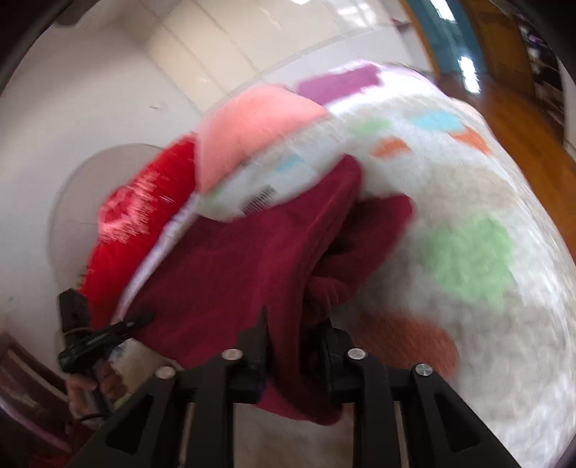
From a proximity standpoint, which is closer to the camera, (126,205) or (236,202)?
(236,202)

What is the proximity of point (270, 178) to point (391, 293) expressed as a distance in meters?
0.331

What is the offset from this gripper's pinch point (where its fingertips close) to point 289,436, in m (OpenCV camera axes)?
(0.000, 0.116, 0.008)

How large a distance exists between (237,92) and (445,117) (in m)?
1.790

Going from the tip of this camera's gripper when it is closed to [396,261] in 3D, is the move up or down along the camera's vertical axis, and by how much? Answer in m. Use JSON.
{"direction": "up", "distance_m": 0.029}

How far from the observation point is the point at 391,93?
386mm

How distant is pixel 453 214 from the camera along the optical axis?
0.166m

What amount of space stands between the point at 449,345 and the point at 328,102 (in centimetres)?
62.7

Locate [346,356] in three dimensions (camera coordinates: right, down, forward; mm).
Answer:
(22, 39, 75)

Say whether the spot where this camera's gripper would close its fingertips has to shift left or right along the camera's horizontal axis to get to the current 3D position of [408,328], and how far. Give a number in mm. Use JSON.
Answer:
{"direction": "right", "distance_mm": 87}

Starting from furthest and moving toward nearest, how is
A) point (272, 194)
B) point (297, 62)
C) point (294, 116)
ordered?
point (297, 62) > point (294, 116) > point (272, 194)

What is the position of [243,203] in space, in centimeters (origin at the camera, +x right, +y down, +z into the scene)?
(-8.7, -9.6, 41.3)

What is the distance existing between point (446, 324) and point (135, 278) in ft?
2.537

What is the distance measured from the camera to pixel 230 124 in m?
0.458

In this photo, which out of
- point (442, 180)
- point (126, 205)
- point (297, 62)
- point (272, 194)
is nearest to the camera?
point (442, 180)

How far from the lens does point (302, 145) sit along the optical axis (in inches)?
17.00

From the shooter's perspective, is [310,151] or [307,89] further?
[307,89]

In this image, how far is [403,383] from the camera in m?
0.060

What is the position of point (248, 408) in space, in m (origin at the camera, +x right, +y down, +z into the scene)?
(-0.038, 0.150, 0.172)

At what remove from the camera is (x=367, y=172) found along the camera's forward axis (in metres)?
0.267

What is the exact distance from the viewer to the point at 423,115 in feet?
0.910

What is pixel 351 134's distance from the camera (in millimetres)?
353

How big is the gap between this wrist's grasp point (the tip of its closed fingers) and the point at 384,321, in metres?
0.078

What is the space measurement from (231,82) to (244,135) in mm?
1549

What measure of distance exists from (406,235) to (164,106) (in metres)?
2.166

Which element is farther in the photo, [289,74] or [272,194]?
[289,74]

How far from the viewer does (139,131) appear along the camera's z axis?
1279mm
